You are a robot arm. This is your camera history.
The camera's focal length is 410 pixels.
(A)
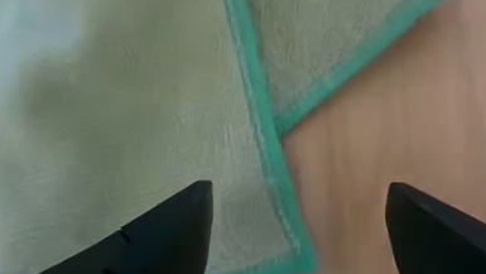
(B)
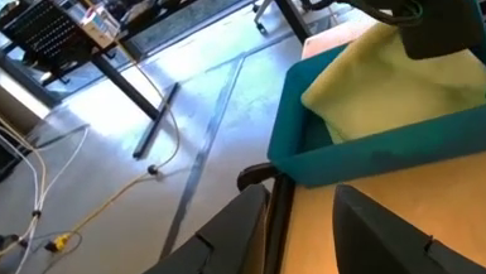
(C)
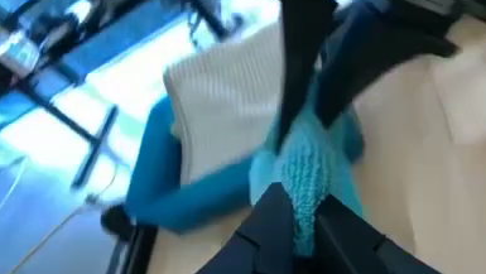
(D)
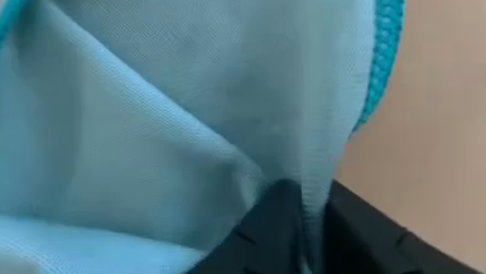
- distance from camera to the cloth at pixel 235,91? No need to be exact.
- About 100 mm.
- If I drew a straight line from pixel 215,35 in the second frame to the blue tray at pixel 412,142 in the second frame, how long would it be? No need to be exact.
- About 3322 mm.
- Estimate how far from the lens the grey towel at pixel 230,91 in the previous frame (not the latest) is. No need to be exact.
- About 458 mm.
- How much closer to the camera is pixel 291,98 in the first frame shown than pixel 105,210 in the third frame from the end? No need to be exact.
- 2509 mm.
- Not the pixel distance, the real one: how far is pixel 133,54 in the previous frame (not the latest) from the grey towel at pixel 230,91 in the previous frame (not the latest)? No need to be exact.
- About 3333 mm.
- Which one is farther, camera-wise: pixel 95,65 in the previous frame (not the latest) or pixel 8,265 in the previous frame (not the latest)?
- Pixel 95,65 in the previous frame (not the latest).
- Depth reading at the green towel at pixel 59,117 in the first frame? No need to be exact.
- About 147 mm.
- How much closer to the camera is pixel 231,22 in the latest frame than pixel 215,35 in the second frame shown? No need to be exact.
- 3477 mm.
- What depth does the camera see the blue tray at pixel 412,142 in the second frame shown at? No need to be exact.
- About 399 mm.
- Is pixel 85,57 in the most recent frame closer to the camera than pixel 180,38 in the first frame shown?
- Yes.
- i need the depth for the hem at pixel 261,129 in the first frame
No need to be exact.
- About 129 mm.
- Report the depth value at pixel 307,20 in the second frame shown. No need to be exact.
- About 2630 mm.
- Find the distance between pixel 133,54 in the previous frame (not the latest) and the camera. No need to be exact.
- About 3589 mm.
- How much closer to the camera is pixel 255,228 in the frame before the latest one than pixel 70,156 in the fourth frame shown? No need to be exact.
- 25 mm.
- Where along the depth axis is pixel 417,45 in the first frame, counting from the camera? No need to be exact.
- About 121 mm.
